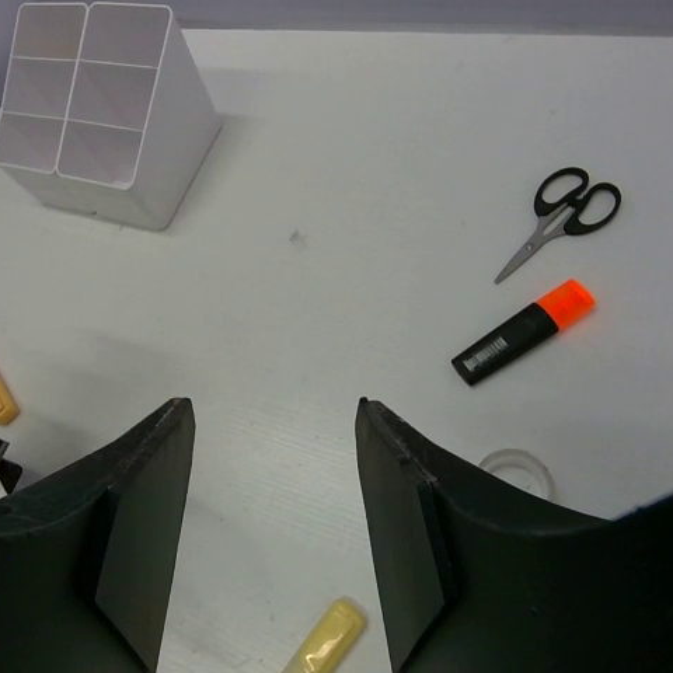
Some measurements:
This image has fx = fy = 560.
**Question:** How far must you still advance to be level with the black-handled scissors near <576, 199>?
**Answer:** That'd be 27.7 centimeters.

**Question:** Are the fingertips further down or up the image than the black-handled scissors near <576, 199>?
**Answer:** In the image, the fingertips appear further down.

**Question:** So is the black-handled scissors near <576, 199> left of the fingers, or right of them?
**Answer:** I'm going with right.

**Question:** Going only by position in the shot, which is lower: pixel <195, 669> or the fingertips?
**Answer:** In the shot, pixel <195, 669> appears lower than the fingertips.

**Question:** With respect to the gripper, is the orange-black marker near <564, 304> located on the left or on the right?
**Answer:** Right!

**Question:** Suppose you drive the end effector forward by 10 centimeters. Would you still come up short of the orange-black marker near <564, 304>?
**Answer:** yes

